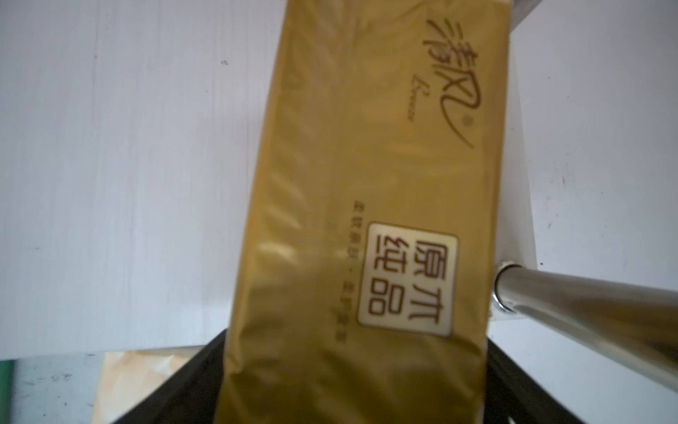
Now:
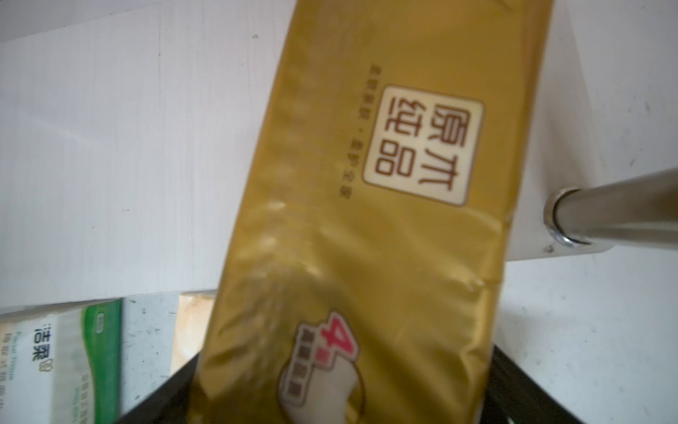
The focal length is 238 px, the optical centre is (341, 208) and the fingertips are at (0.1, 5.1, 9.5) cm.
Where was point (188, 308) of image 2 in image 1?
[118, 366]
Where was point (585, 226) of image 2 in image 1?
[517, 302]
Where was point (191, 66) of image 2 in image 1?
[139, 80]
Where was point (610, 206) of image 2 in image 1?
[538, 293]
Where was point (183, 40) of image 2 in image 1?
[130, 45]
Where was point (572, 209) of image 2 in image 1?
[510, 284]
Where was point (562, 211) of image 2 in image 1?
[502, 283]
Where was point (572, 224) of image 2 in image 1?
[508, 296]
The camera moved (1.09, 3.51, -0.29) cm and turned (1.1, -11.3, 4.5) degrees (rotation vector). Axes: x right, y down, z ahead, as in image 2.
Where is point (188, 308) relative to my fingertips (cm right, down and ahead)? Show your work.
Match in image 1: (118, 366)
Lens distortion: small
With the camera's turn undone = (118, 366) rotated by (-1.1, 11.3, -4.5) degrees = (202, 363)
Parallax in y = 363 - 308 = 55 px
Pixels from centre = 363 - 208 = 155 px
Depth = (focal length * move down - pixels from centre * move ahead) / parallax = (238 * 3.51 - 155 * (-0.29)) / 55 = (835.38 - (-44.95)) / 55 = 880.33 / 55 = 16.0 cm
Right of the camera ~ -10.4 cm
Down from the camera ~ 6.3 cm
Offset = (right, down, depth) - fingertips = (-10.4, 6.3, 16.0) - (0.1, 5.1, 9.5) = (-10.5, 1.2, 6.5) cm
Between the fingers? no
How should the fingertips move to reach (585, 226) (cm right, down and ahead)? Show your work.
Match in image 1: (517, 302)
Lens distortion: small
With the camera's turn undone = (517, 302) rotated by (-1.1, 11.3, -4.5) degrees = (615, 308)
Parallax in y = 308 - 226 = 82 px
Pixels from centre = 308 - 208 = 100 px
Depth = (focal length * move down - pixels from centre * move ahead) / parallax = (238 * 3.51 - 100 * (-0.29)) / 82 = (835.38 - (-29)) / 82 = 864.38 / 82 = 10.5 cm
Right of the camera = (x - centre x) * depth / focal length = (585 - 341) * 10.5 / 238 = 10.8 cm
Down from the camera = (y - centre y) * depth / focal length = (226 - 208) * 10.5 / 238 = 0.8 cm
Offset = (right, down, depth) - fingertips = (10.8, 0.8, 10.5) - (0.1, 5.1, 9.5) = (10.7, -4.3, 1.0) cm
Between the fingers? no
